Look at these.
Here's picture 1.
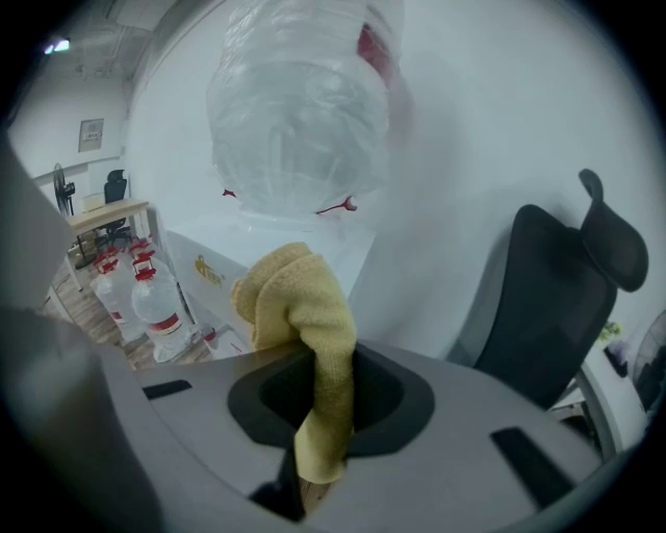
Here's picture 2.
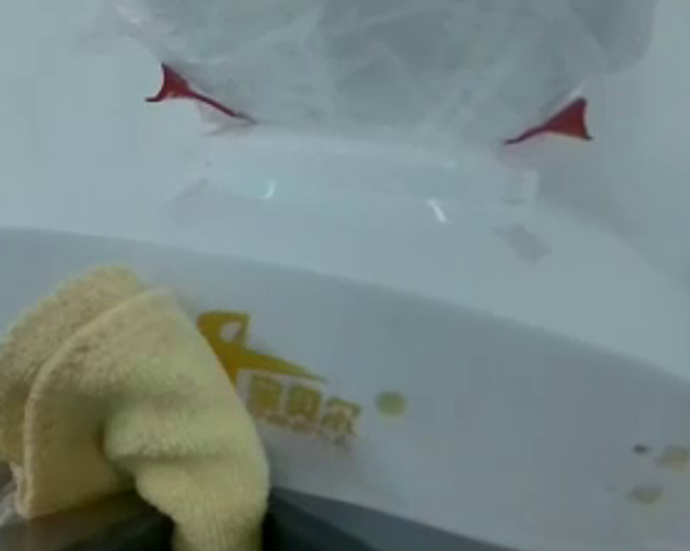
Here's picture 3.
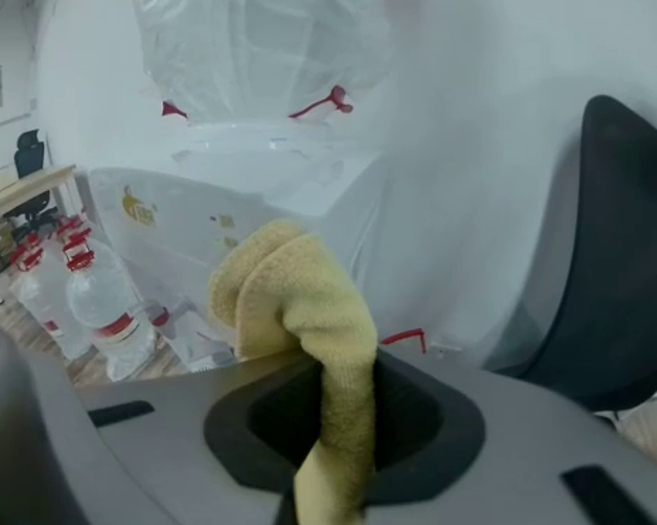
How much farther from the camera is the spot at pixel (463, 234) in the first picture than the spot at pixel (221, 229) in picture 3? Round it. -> 17 cm
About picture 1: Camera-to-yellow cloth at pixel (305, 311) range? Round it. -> 9 cm
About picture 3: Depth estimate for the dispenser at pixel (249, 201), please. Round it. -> 9 cm
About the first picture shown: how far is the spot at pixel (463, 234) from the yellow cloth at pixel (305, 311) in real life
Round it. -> 36 cm
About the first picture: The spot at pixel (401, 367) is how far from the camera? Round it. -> 6 cm
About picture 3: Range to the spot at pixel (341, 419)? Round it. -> 9 cm
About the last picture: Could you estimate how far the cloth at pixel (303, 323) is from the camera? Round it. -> 9 cm
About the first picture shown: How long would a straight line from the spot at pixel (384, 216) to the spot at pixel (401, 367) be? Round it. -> 31 cm
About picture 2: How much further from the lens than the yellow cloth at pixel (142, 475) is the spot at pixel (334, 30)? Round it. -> 4 cm
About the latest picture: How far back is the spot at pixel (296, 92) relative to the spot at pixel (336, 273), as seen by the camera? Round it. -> 6 cm
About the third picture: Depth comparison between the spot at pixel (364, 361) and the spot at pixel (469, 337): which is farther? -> the spot at pixel (469, 337)
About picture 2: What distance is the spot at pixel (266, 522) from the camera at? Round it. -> 8 cm
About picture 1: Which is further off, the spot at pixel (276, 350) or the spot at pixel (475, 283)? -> the spot at pixel (475, 283)
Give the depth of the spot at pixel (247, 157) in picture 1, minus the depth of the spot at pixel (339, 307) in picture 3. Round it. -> 4 cm
